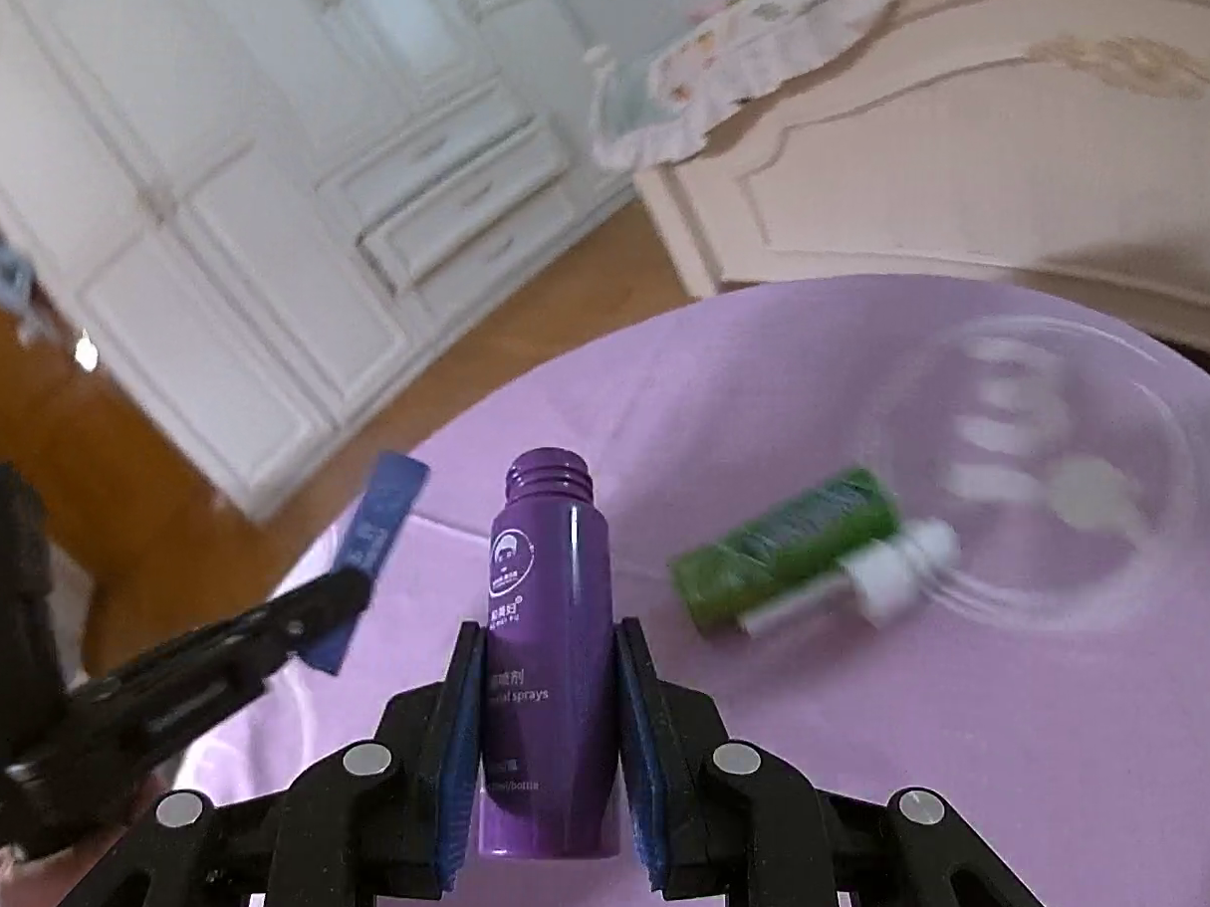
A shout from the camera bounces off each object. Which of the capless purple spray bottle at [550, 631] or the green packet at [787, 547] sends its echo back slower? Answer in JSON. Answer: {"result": "the green packet"}
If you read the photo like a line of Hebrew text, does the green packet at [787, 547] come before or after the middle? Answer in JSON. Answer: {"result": "before"}
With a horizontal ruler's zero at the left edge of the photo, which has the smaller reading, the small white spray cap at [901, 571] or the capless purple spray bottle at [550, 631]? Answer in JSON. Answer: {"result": "the capless purple spray bottle"}
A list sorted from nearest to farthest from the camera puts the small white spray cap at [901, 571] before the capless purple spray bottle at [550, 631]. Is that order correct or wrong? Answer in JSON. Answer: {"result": "wrong"}
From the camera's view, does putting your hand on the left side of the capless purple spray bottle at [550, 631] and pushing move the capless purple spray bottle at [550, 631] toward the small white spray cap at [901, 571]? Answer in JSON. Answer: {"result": "yes"}
